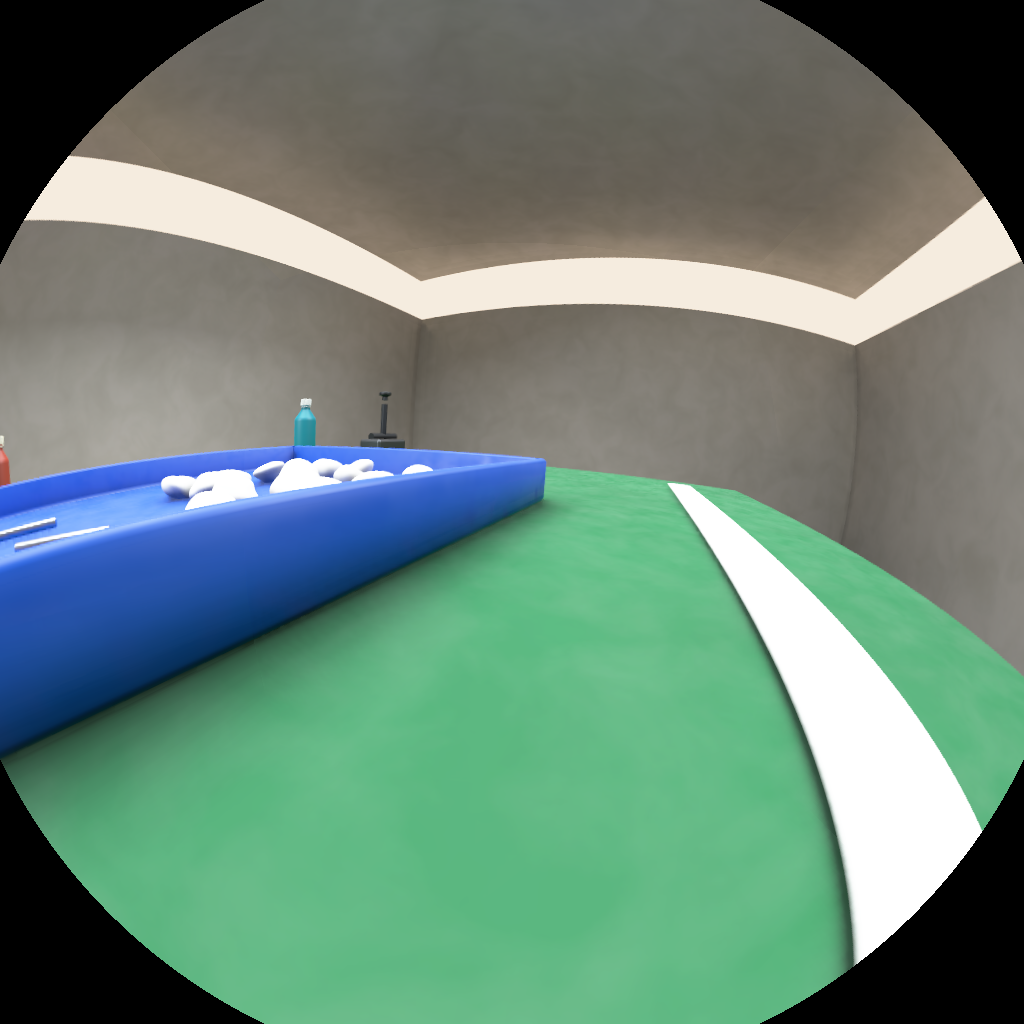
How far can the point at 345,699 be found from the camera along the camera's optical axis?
8.5 cm

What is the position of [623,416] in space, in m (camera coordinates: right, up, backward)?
(1.297, 1.111, -3.743)

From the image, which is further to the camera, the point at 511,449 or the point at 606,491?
the point at 511,449

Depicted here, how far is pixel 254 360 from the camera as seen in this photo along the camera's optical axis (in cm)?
233.6

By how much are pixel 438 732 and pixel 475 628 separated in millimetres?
59

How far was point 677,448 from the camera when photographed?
140.62 inches

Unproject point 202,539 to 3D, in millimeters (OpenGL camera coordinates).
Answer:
(-100, -9, -79)

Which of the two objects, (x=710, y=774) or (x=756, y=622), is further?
(x=756, y=622)

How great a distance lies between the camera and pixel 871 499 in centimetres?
228.1

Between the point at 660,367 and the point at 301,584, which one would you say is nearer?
the point at 301,584

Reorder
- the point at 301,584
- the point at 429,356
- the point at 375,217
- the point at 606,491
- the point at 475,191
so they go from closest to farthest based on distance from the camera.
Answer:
the point at 301,584
the point at 606,491
the point at 475,191
the point at 375,217
the point at 429,356

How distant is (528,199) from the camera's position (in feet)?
8.252

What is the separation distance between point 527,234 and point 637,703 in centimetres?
468.3

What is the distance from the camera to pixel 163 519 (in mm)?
66

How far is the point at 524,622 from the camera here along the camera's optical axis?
14.5cm

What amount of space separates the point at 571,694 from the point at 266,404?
360.7cm

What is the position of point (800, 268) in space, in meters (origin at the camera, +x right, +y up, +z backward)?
(3.550, 2.997, -2.359)

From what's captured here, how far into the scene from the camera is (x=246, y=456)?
51.6 cm

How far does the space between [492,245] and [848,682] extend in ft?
16.384

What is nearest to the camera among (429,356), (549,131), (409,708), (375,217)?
(409,708)

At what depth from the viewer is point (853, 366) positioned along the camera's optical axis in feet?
7.970

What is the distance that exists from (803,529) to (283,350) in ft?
12.646

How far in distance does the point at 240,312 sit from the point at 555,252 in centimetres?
381.5
